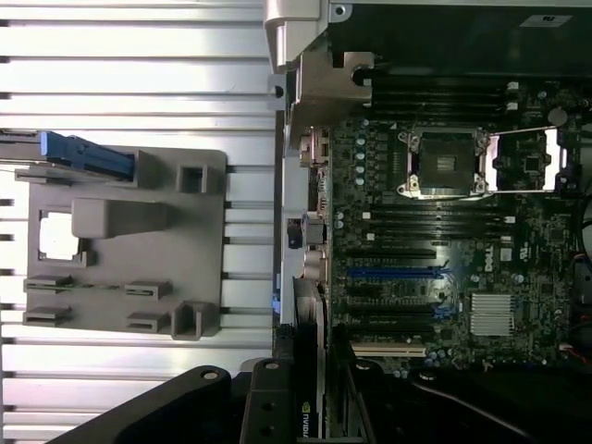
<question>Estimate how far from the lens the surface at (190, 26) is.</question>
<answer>I'd say 40 cm.</answer>
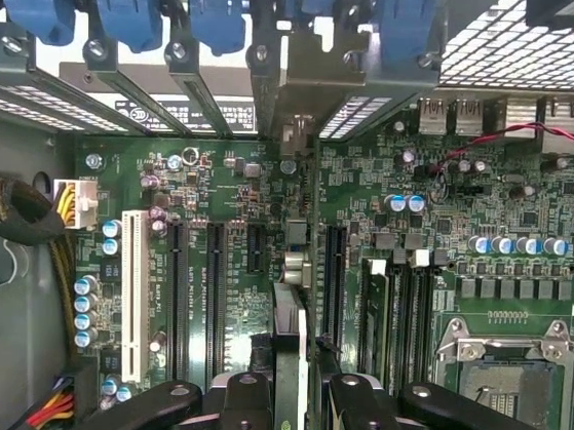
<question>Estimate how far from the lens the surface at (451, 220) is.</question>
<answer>I'd say 21 cm.</answer>
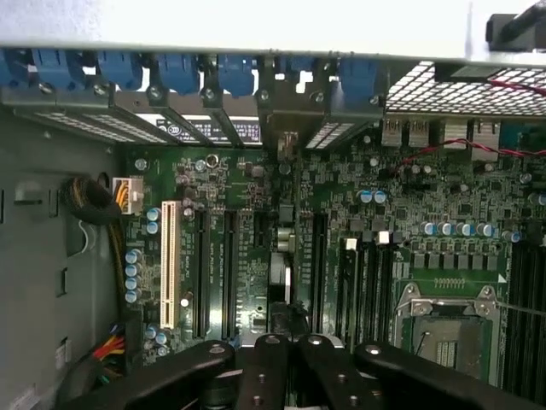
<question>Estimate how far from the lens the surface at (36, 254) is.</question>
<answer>I'd say 16 cm.</answer>
